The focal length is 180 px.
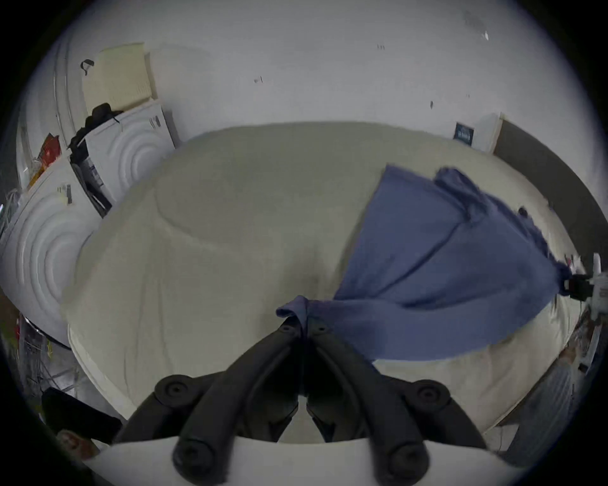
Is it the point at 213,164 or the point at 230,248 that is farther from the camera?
the point at 213,164

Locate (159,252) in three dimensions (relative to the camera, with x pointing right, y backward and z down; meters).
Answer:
(-0.249, -0.244, 0.016)

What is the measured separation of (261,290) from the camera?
0.651 feet

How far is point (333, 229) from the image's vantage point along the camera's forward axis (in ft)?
0.83

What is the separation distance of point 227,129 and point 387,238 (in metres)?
1.05

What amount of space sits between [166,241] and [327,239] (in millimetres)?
277

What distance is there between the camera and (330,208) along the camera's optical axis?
0.28 metres

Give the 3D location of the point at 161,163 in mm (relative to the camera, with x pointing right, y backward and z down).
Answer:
(-661, -601, -371)

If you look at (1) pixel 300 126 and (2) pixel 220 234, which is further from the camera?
(1) pixel 300 126

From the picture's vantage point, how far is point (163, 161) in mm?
609

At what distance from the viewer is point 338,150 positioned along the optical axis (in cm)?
45.9

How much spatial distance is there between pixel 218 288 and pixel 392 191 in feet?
1.07

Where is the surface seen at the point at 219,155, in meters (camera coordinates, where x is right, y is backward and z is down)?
(-0.283, -0.509, -0.295)

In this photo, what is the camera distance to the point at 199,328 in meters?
0.17

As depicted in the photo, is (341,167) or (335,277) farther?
(341,167)

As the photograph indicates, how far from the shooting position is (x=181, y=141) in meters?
0.91

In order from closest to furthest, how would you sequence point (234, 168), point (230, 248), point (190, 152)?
1. point (230, 248)
2. point (234, 168)
3. point (190, 152)

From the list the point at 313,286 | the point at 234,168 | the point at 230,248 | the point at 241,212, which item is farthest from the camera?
the point at 234,168

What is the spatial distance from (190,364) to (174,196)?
0.39 meters

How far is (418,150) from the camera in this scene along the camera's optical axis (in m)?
0.49

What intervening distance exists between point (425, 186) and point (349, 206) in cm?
18.6

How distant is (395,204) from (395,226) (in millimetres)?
58

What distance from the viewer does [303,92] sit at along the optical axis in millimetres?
726
